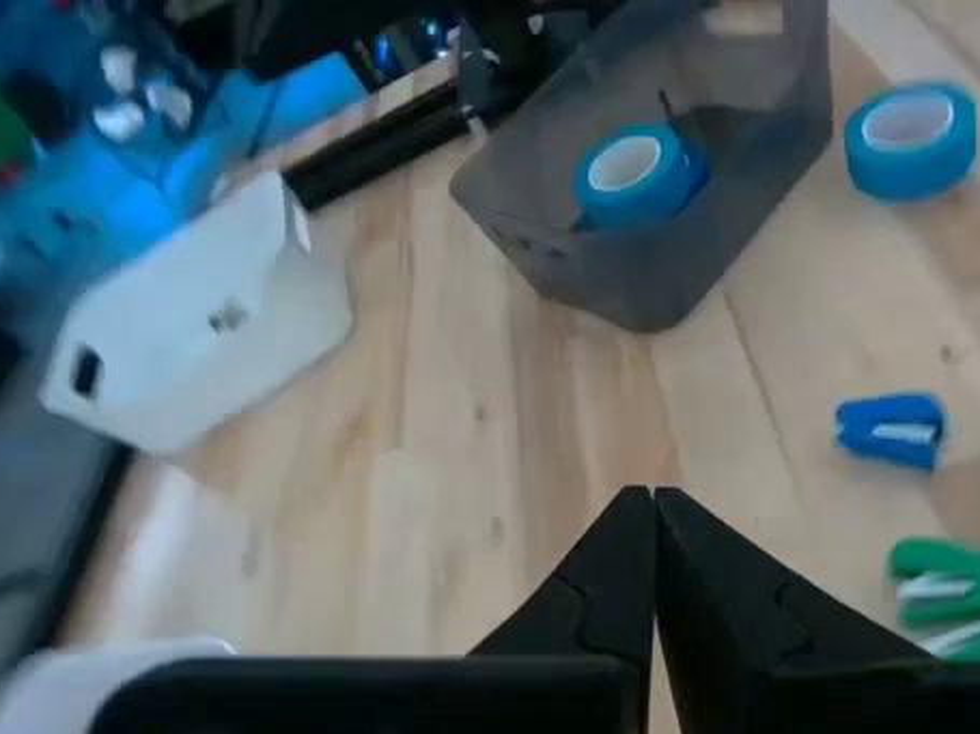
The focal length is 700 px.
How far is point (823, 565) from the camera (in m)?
0.261
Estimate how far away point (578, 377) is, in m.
0.372
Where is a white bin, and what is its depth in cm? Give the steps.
Position in the image: (166, 388)
Edges: (66, 414), (312, 252)
Size in pixels = sqrt((312 - 66)^2 + (414 - 252)^2) = 295 px
True size: about 19.4 cm
Depth = focal length * true size / size in pixels = 700 * 19.4 / 295 = 46.0 cm
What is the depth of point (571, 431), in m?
0.352
